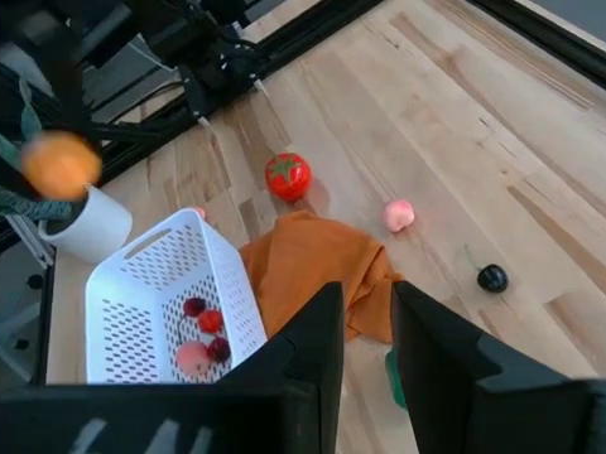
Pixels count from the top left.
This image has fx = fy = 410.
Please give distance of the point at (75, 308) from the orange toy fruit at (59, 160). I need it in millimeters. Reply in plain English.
The Euclidean distance from the point at (75, 308) to the orange toy fruit at (59, 160) measures 386mm.
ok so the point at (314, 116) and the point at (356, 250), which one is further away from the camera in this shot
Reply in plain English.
Of the point at (314, 116) and the point at (356, 250), the one with the larger depth is the point at (314, 116).
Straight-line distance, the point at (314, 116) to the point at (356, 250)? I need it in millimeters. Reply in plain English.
Between the point at (314, 116) and the point at (356, 250), the distance is 240mm.
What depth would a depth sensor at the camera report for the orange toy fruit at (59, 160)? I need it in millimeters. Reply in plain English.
The estimated depth of the orange toy fruit at (59, 160) from the camera is 268mm.
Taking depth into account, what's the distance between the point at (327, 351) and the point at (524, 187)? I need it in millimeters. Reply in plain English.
Going straight from the point at (327, 351) to the point at (524, 187) covers 377mm.
